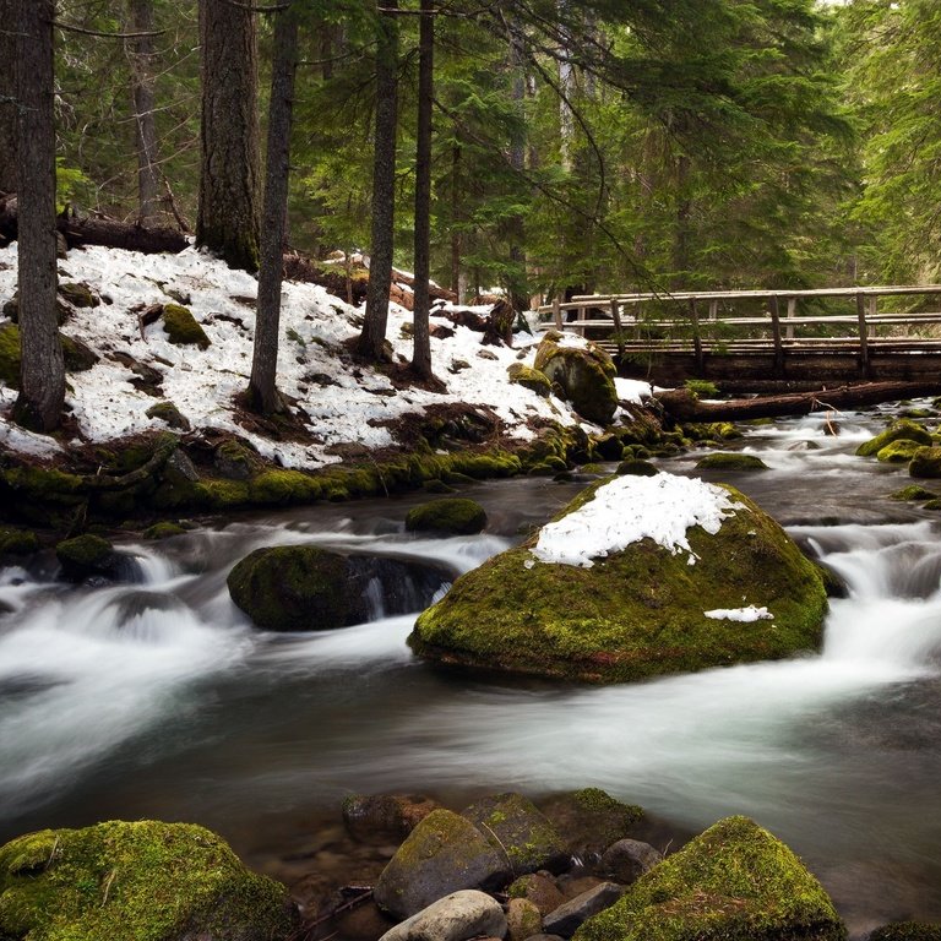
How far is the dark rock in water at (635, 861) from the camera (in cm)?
328.9
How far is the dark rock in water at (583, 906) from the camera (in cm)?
281.8
